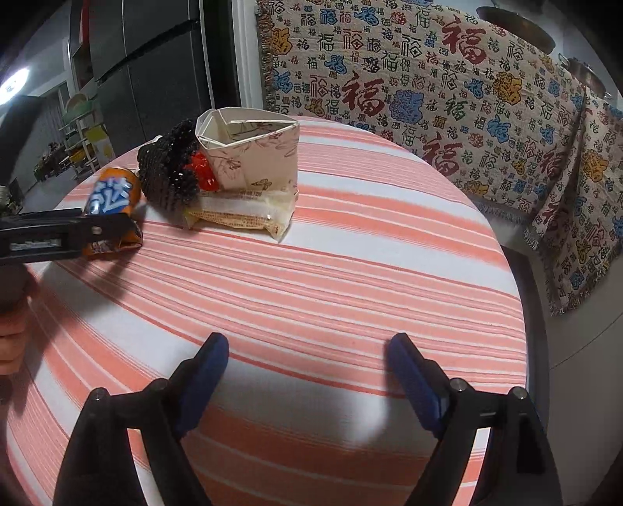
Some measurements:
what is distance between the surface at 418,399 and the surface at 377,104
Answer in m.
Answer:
0.672 m.
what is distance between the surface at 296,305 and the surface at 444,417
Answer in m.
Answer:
0.102 m.
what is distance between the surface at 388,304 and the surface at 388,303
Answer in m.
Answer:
0.001 m.
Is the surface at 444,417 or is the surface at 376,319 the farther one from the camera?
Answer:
The surface at 376,319.
